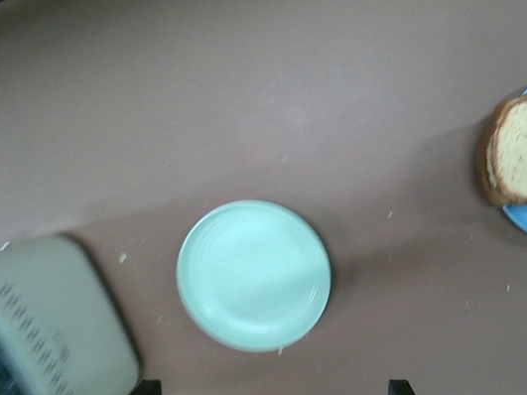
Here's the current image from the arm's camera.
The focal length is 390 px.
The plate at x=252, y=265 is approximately 199 millimeters in width.
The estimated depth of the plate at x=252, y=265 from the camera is 507 millimeters.
